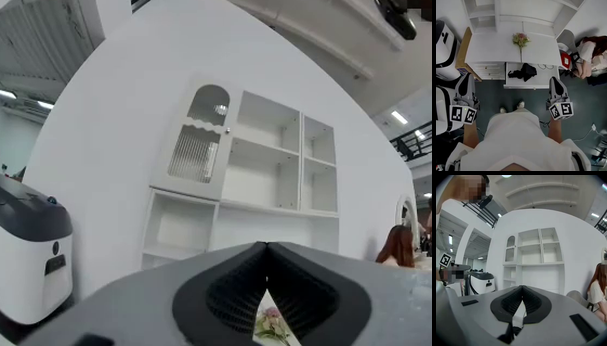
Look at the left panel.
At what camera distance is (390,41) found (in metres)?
2.248

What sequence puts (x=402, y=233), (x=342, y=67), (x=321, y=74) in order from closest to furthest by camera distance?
1. (x=402, y=233)
2. (x=321, y=74)
3. (x=342, y=67)

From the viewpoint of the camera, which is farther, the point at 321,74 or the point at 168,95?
the point at 321,74

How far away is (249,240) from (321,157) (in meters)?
0.770

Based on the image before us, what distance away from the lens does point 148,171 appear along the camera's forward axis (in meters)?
0.942

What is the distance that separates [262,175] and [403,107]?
6.508 m

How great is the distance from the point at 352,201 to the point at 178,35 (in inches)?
85.68

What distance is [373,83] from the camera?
3.445 metres

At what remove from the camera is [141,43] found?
1.197 metres

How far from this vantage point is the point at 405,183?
126.5cm

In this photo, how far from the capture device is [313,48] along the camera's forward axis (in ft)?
12.498

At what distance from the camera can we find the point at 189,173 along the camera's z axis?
0.732 m

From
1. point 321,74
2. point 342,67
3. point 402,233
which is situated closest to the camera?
point 402,233

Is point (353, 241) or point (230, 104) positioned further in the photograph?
point (353, 241)

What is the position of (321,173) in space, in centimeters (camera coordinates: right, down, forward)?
(72.4, 0.6, 96.1)

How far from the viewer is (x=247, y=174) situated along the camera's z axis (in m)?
1.011

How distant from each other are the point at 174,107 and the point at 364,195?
1.754 meters

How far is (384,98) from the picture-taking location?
323.6cm

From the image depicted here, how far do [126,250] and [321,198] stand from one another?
1.200 m

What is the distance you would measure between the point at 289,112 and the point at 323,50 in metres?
5.380

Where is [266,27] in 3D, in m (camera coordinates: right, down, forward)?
(0.517, -1.845, 1.555)

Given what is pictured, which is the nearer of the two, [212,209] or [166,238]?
[212,209]

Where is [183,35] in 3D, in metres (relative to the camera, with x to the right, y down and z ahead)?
(-0.379, -1.247, 1.272)
